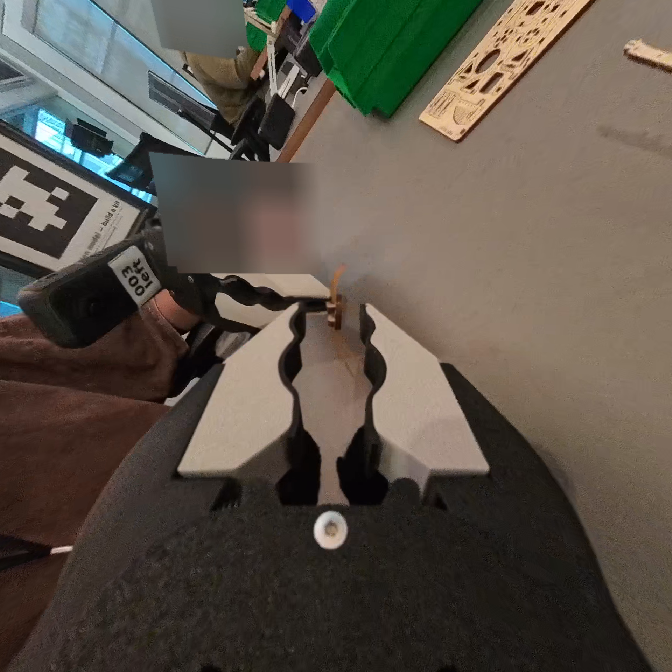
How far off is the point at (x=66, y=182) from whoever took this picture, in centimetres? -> approx. 53.6 centimetres
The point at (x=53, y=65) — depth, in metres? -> approx. 3.531 metres
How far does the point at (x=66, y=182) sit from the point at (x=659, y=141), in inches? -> approx. 31.7 inches
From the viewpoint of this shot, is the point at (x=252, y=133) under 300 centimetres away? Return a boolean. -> true
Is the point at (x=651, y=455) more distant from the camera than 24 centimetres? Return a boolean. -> false
